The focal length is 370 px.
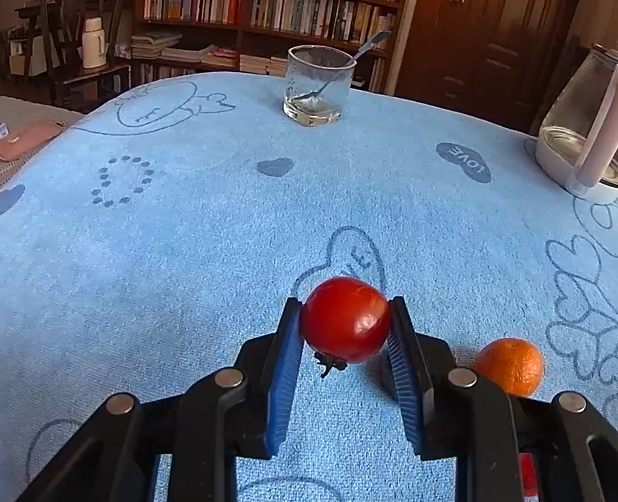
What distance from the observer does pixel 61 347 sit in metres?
0.162

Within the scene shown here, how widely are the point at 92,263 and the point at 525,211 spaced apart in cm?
36.9

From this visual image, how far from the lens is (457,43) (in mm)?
1588

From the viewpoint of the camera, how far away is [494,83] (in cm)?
164.5

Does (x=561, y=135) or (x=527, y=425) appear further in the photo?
(x=561, y=135)

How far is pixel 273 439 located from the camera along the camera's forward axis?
0.228ft

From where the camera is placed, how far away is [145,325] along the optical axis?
0.610ft

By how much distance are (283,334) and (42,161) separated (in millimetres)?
299

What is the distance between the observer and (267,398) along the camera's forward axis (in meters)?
0.074

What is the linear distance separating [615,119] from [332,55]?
32.3cm

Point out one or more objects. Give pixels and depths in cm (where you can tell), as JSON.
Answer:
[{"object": "small mandarin", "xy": [510, 365], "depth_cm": 16.2}, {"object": "red tomato", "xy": [344, 319], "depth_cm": 10.5}, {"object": "white handle", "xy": [597, 128], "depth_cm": 28.9}, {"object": "spoon", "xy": [372, 44]}, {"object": "blue tablecloth", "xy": [170, 239], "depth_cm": 23.2}]

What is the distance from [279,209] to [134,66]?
7.620 ft

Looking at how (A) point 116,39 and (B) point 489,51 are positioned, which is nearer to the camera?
(B) point 489,51

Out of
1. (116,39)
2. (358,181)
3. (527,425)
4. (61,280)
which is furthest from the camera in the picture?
(116,39)

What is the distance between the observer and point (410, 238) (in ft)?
0.883

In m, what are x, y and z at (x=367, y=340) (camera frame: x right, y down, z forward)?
(0.017, 0.027, 0.105)

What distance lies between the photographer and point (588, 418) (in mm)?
53

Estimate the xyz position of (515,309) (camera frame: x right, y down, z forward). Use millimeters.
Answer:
(144, 45, 228)
